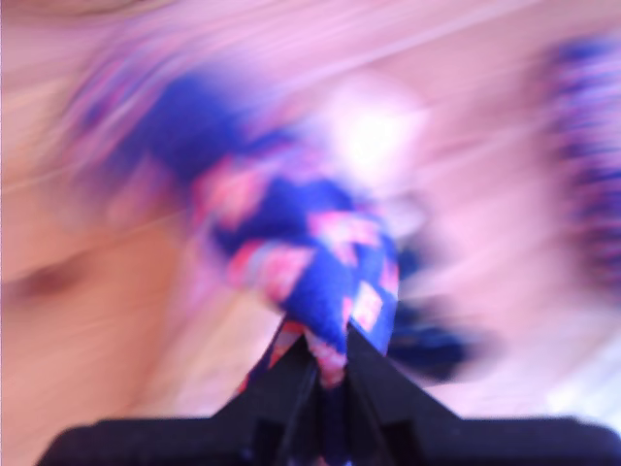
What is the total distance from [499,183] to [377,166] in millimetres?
117

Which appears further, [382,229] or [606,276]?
[606,276]

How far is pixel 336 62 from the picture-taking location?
0.31 m

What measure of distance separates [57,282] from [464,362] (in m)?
0.30

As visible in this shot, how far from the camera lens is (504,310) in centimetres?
38.1

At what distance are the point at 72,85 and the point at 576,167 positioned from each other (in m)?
0.41

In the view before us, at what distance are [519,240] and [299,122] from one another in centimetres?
22.1

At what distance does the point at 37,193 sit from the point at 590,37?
0.46 metres

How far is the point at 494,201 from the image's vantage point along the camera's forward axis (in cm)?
37.0

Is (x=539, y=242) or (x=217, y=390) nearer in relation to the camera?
(x=217, y=390)

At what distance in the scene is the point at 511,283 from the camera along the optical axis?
383mm

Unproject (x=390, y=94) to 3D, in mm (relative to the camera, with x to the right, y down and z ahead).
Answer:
(54, -106, 325)

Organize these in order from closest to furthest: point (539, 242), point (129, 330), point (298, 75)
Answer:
point (129, 330), point (298, 75), point (539, 242)

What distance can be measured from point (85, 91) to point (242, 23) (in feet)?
0.34

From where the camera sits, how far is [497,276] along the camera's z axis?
377 millimetres

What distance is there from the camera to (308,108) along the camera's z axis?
0.30m

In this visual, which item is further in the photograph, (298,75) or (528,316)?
(528,316)

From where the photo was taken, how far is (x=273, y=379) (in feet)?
0.31

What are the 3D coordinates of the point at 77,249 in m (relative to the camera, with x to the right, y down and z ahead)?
(-0.137, 0.006, 0.253)

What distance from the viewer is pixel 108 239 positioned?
0.848 ft

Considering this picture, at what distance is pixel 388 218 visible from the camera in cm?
33.1

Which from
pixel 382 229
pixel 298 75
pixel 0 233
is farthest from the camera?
pixel 382 229

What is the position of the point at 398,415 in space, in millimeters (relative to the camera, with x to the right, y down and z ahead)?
(15, 32, 79)
